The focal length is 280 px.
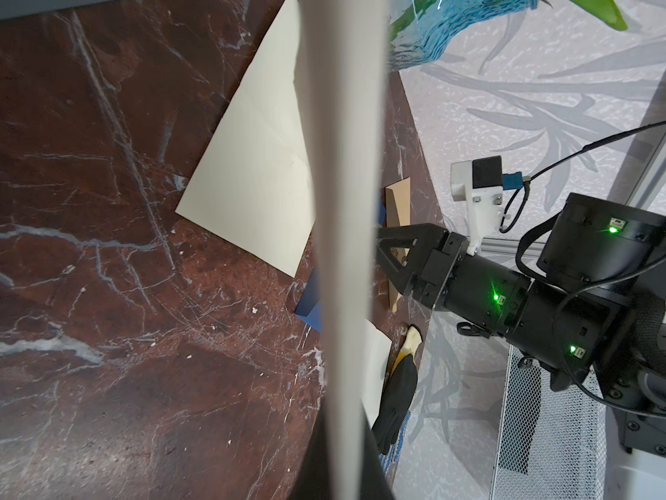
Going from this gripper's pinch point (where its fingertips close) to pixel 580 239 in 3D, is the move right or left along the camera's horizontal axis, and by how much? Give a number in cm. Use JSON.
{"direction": "right", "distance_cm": 17.0}

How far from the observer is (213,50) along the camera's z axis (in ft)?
0.689

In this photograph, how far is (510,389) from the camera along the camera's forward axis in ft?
2.053

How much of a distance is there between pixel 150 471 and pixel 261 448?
0.115 m

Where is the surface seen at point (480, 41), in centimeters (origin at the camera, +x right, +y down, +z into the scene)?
(22.7, -30.0, 42.0)

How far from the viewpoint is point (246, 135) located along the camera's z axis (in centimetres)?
23.8

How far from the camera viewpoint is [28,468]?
0.514 ft

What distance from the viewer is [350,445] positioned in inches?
2.80

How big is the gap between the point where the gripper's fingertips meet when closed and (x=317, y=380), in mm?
293

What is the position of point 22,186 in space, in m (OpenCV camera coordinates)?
(-0.153, -0.030, 0.143)

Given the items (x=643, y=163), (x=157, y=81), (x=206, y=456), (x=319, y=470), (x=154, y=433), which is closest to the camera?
(x=319, y=470)

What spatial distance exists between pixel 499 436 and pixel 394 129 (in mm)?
647

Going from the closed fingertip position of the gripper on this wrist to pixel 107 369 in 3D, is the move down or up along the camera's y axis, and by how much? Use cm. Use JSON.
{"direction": "down", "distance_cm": 2.0}

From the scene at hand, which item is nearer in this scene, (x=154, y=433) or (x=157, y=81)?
(x=157, y=81)

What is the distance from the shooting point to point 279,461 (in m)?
0.322

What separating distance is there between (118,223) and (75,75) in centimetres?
7.5

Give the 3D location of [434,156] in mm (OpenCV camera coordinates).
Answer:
(241, -207, 651)

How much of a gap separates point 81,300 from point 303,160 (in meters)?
0.210

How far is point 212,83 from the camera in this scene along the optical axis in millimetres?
213

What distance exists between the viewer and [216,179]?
0.222 meters

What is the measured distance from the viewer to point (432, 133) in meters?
0.597

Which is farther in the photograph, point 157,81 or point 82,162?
point 157,81

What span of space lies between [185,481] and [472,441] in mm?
728

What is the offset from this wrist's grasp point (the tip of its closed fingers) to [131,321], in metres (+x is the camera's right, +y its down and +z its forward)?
(-0.135, -0.007, 0.093)

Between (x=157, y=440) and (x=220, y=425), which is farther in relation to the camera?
(x=220, y=425)

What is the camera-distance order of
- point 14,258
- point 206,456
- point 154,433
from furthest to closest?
point 206,456 > point 154,433 > point 14,258

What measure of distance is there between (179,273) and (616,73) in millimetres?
611
